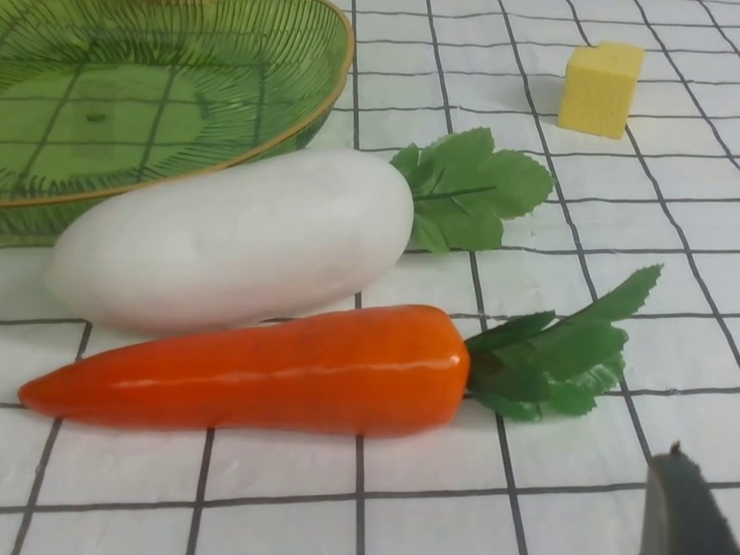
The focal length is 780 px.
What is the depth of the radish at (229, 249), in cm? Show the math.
Physical size ≈ 13.2 cm
Endpoints: (51, 291), (412, 206)
Size in pixels = √((412 − 51)² + (291 − 206)²) = 371 px
Distance from the camera = focal length × physical size / size in pixels = 780 × 13.2 / 371 = 27.8 cm
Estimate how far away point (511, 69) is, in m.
0.471
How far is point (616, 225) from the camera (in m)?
0.366
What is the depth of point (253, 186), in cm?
27.7
